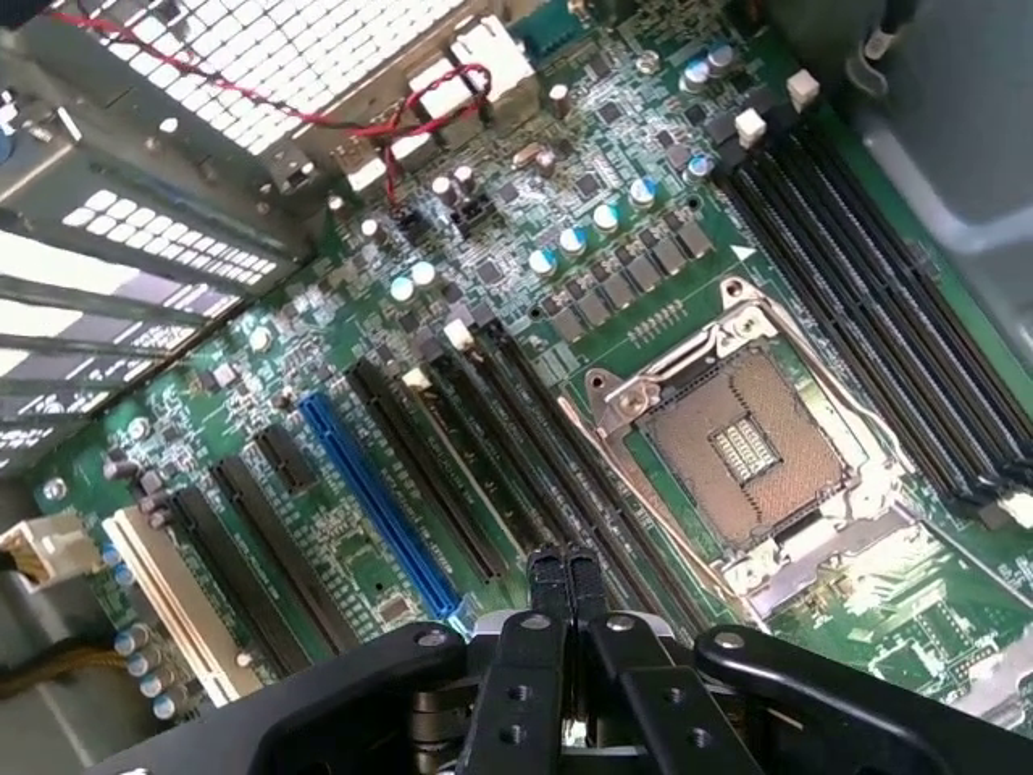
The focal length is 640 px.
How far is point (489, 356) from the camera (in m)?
0.222
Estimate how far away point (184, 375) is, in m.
0.237
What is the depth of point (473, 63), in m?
0.195
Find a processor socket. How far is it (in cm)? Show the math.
Position in the image: (748, 446)
Edges: (670, 349), (833, 554)
Size in the image = √((833 − 670)² + (554 − 349)²) = 262 px
Physical size ≈ 8.5 cm
Depth = focal length × physical size ÷ size in the image = 640 × 8.5 ÷ 262 = 20.8 cm
